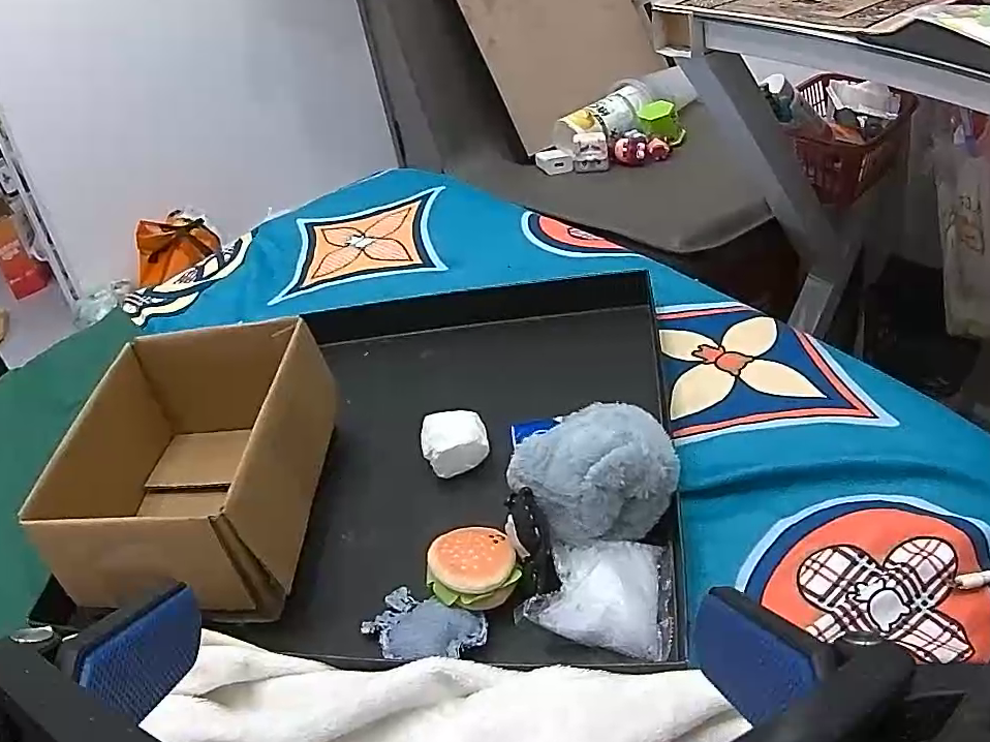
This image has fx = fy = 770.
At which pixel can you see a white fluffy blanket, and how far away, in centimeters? (455, 725), 32.6 cm
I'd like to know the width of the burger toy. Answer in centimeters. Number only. 5.1
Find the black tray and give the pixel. (383, 467)
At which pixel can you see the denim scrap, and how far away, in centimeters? (429, 632), 40.1 cm
